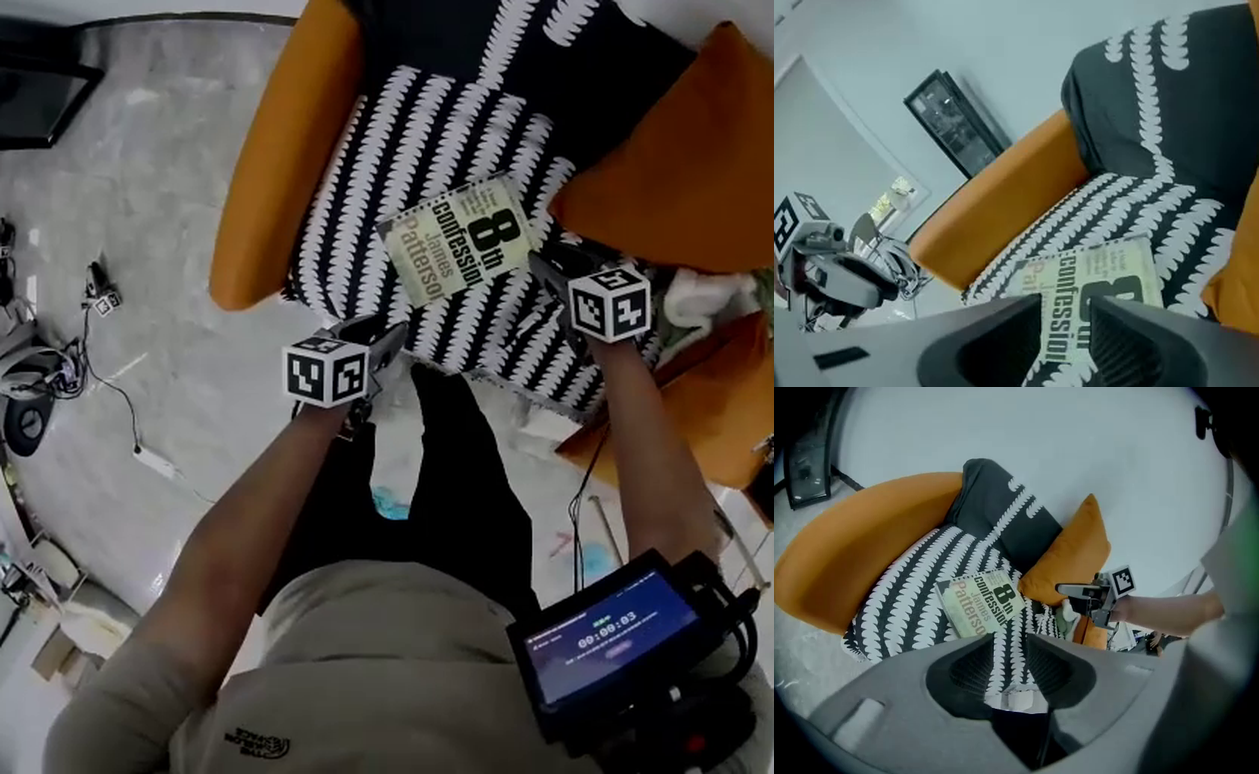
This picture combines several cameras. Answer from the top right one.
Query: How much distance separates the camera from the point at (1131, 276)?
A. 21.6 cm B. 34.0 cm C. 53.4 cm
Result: A
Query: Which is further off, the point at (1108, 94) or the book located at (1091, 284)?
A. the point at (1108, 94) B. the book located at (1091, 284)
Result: A
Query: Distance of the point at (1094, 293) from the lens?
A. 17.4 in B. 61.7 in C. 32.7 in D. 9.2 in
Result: D
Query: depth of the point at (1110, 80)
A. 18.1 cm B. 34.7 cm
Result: B
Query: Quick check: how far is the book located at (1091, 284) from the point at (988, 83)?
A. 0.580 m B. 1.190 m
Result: B
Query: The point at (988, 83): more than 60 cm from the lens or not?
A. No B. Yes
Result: B
